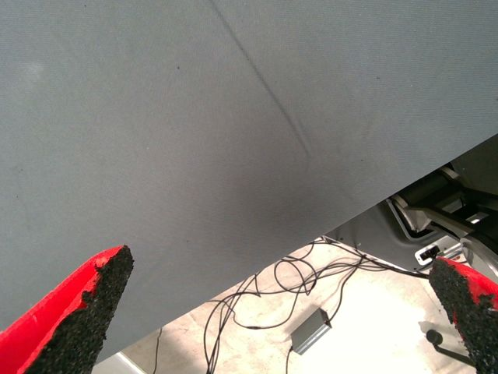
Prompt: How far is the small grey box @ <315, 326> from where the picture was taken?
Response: Looks like 1370 mm.

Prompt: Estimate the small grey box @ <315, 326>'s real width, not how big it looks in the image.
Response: I'd put it at 97 mm.

